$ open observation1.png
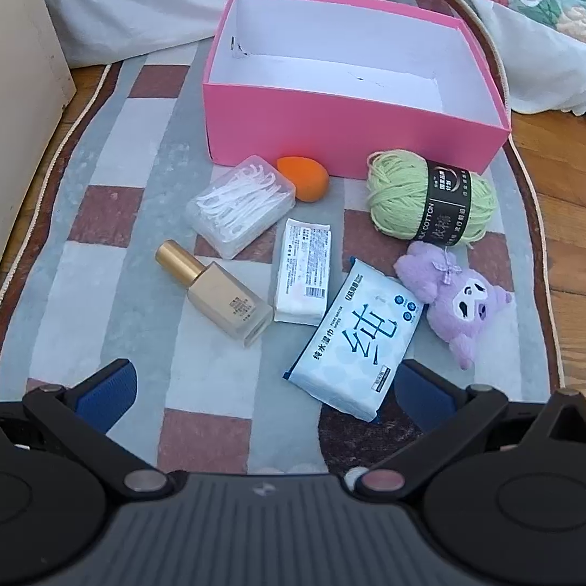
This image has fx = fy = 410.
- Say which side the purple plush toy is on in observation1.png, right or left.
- Right
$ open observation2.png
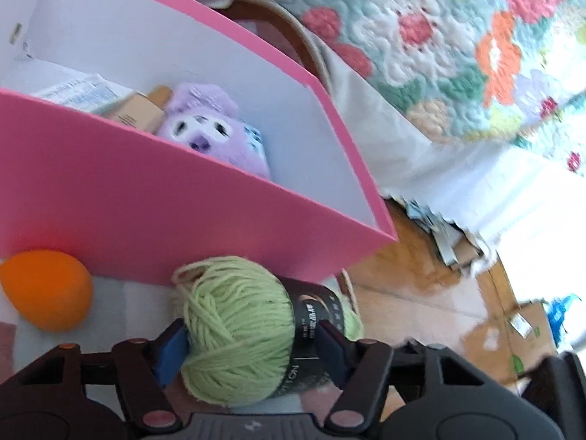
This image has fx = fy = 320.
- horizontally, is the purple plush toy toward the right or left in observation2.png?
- Left
